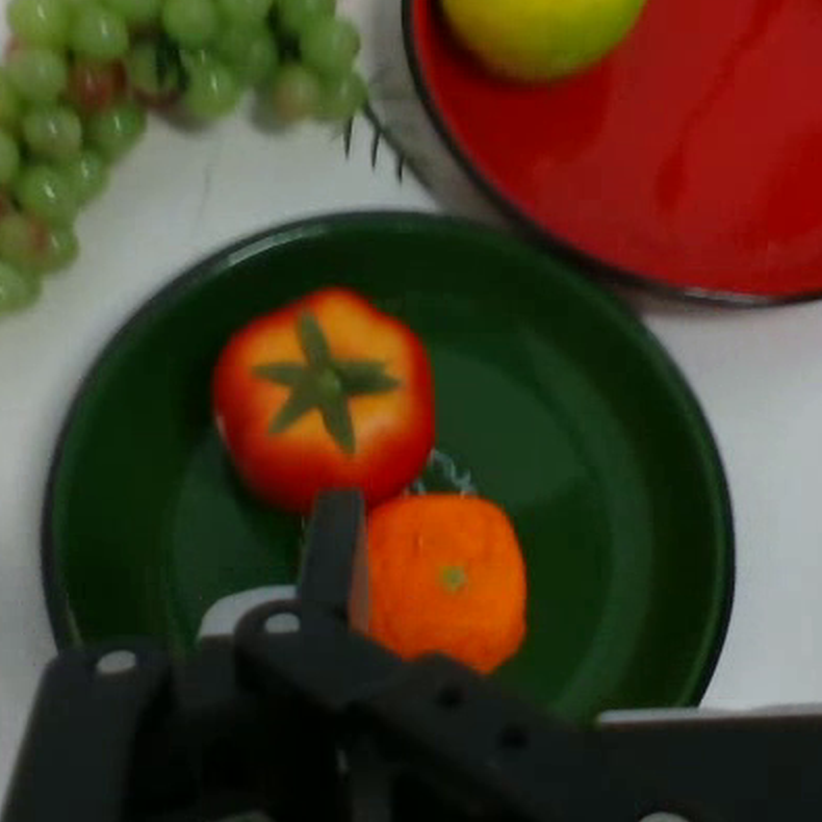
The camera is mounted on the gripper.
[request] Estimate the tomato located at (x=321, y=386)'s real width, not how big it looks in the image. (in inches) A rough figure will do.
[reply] approximately 3 in
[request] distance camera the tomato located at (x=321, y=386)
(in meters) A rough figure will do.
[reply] approximately 0.39 m
